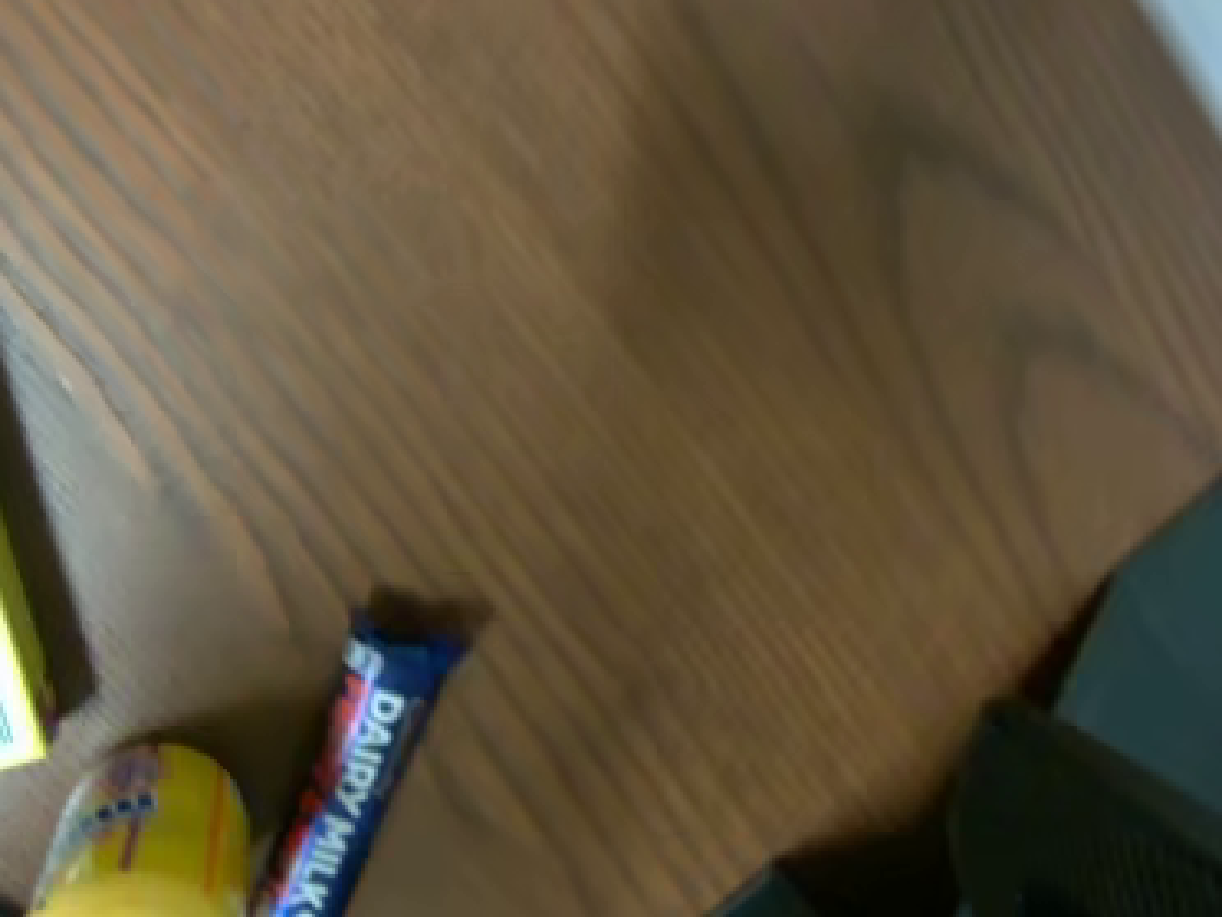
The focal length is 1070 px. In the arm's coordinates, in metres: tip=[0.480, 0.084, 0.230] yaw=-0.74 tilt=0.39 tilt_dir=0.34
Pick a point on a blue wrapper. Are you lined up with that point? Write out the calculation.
Blue wrapper: pixel (399, 668)
Where the gripper would land: (301, 393)
Gap right in the image ≈ 0.029 m
Gap up in the image ≈ -0.082 m
Image right, in the arm's axes = (cos(yaw), sin(yaw)) = (cos(-0.74), sin(-0.74)) = (0.738, -0.674)
Image up, in the arm's axes = (-sin(yaw), cos(yaw)) = (0.674, 0.738)
Move = gap right × image right + gap up × image up = 0.029 × (0.738, -0.674) + (-0.082) × (0.674, 0.738) = (-0.034, -0.080) m
New position = tip + move = (0.480, 0.084) + (-0.034, -0.080) = (0.446, 0.004) m
Length of the move = √((-0.034)² + (-0.080)²) = 0.087 m
Lined up (within 0.02 m)? 0.087 ≥ 0.02, so no
